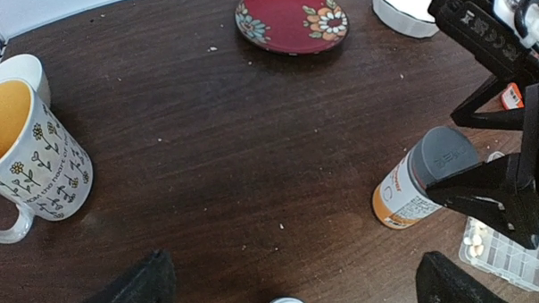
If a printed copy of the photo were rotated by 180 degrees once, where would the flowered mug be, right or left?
right
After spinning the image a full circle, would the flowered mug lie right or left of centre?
left
